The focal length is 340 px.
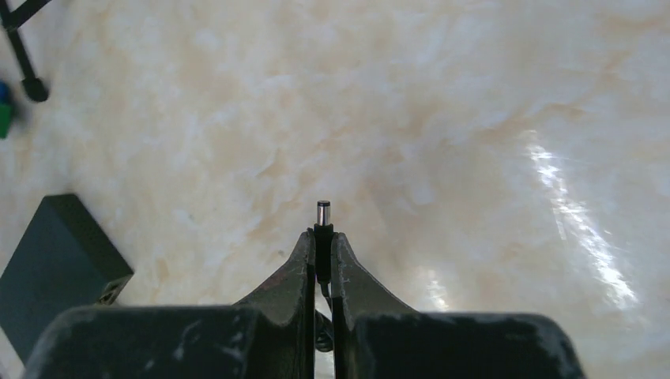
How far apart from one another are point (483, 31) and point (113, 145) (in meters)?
0.297

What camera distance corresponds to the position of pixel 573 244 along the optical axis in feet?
0.578

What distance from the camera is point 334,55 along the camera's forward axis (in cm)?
21.4

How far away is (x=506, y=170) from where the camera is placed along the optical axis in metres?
0.185

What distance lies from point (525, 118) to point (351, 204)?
10.9cm

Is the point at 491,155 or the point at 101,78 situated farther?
the point at 101,78

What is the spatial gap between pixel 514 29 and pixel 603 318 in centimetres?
15.7

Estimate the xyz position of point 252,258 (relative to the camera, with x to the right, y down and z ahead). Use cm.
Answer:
(-6.1, 4.9, 25.0)

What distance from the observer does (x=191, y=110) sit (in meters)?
0.259

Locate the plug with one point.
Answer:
(322, 214)

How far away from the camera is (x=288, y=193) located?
0.769ft

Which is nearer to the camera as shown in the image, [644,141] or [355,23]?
[644,141]

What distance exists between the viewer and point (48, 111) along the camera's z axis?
0.321m

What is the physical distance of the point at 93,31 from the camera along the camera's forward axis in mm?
290

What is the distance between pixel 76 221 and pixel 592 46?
390 mm

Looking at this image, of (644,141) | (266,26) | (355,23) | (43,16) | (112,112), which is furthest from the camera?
(43,16)

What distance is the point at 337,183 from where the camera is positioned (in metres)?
0.221

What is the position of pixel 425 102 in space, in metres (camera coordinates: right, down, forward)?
(0.052, -0.052, 0.197)
